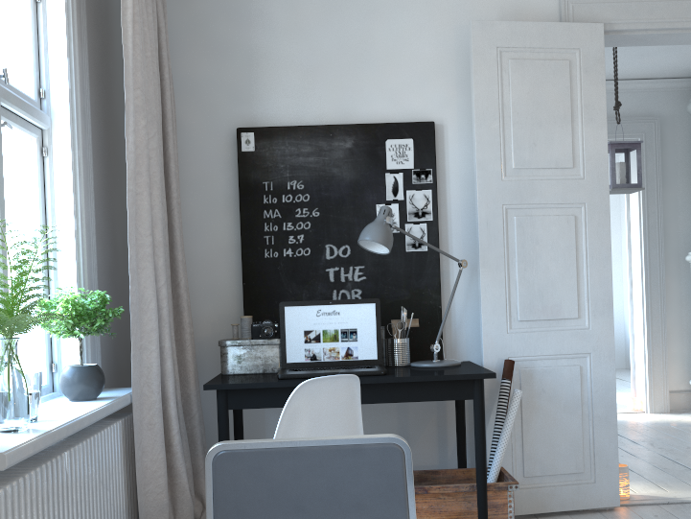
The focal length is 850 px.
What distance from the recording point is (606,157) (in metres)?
4.11

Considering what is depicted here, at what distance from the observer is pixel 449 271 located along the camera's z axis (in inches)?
163

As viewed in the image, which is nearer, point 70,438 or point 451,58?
point 70,438

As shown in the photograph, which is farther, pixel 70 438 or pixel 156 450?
pixel 156 450

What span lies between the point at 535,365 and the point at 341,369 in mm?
1033

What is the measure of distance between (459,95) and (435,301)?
1.01 metres

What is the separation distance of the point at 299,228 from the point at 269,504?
8.00 ft

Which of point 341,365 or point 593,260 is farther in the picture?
point 593,260

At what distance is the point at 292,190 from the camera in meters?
4.09

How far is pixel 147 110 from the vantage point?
343cm

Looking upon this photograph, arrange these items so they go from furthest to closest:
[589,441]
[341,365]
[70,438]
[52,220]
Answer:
1. [589,441]
2. [341,365]
3. [52,220]
4. [70,438]

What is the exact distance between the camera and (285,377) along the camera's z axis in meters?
3.41

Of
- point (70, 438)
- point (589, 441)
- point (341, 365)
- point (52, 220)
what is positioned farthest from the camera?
point (589, 441)

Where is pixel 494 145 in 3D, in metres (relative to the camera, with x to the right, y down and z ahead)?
(0.70, -0.53, 4.01)

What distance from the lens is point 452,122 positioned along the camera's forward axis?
4.18 m

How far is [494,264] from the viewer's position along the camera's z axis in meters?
3.98

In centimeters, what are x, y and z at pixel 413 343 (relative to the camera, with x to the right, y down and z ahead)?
(33, 41, 406)

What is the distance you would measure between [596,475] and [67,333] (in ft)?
8.33

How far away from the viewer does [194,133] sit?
4.15 metres

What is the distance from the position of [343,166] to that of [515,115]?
0.84 metres

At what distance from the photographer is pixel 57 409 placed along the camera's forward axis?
9.09ft

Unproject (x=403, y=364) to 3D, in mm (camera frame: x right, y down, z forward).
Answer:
(264, 471, 3806)

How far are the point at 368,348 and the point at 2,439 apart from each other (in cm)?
186
